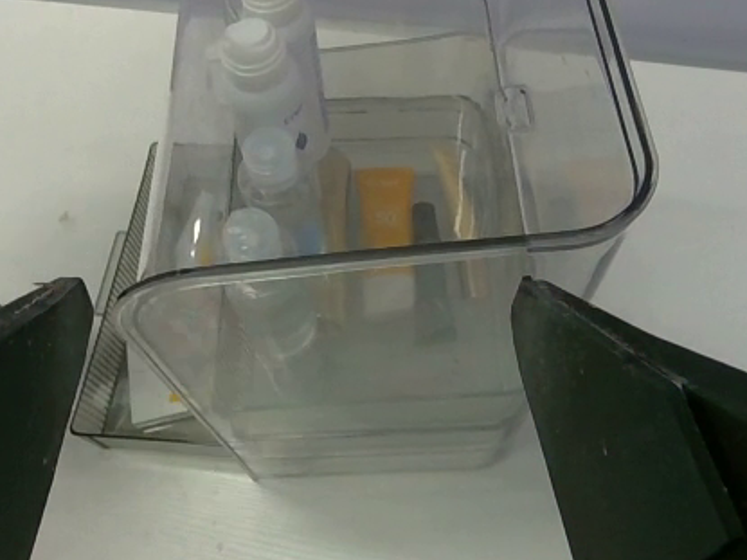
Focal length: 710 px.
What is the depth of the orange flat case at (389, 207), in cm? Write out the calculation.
True size ~ 3.7 cm
Endpoints: (360, 207), (413, 207)
Size in pixels = 413 - 360 = 53 px
Distance = focal length * true size / size in pixels = 710 * 3.7 / 53 = 49.6 cm
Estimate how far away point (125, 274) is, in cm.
58.8
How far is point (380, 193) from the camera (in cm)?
51.2
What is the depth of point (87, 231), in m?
0.62
